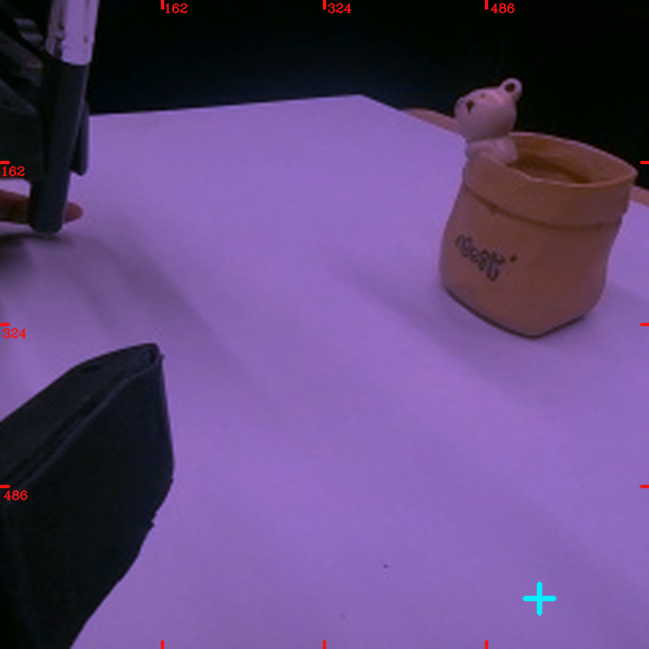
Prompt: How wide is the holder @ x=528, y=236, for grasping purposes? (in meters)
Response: ~0.075 m

